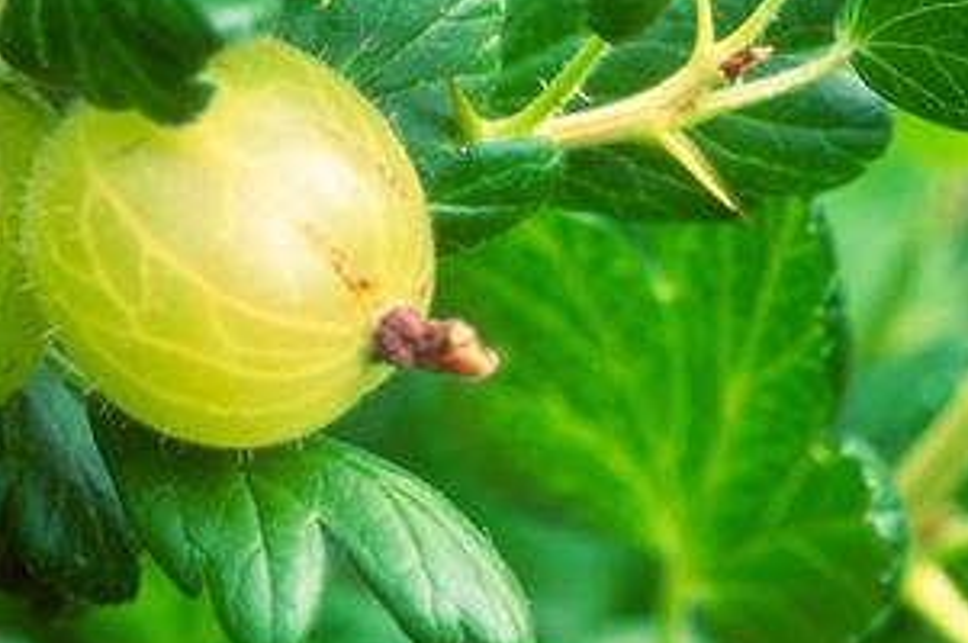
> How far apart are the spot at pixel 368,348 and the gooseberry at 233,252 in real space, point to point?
8 millimeters.
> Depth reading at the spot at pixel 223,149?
185 millimeters.
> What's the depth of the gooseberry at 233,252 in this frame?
184 millimeters.
